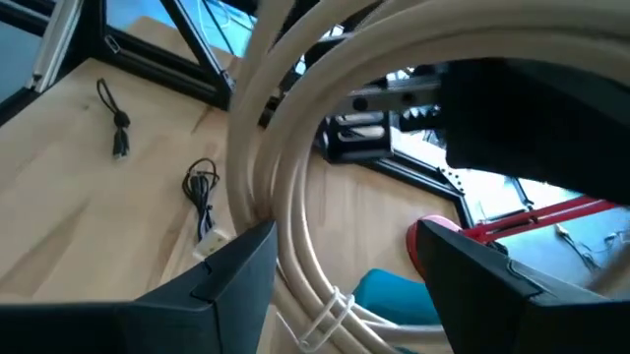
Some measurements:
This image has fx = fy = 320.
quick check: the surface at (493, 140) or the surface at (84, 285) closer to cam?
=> surface at (493, 140)
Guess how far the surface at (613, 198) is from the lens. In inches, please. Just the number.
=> 3
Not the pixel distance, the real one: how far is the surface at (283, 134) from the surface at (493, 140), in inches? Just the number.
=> 3
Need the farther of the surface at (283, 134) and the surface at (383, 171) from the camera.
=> surface at (383, 171)
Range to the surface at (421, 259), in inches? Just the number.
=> 4
